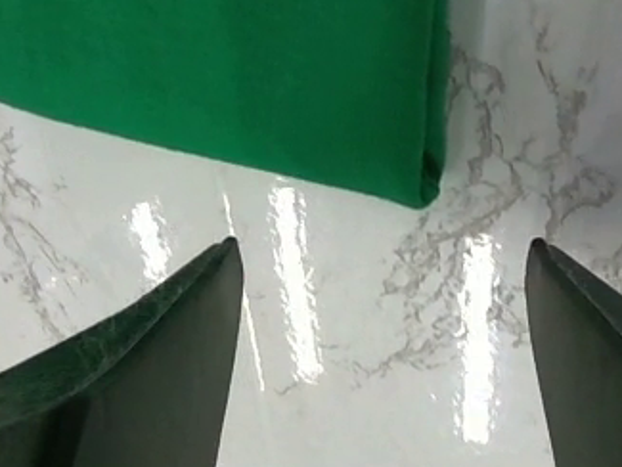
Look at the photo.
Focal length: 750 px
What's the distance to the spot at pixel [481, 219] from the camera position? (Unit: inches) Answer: about 6.3 in
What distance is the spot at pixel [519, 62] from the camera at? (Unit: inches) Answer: about 5.3 in
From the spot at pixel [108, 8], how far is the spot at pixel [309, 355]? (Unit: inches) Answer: about 4.4 in
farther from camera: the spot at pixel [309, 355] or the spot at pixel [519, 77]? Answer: the spot at pixel [309, 355]
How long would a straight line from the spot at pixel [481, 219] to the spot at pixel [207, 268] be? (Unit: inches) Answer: about 2.4 in
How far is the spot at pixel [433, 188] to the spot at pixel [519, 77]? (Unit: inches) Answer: about 1.2 in
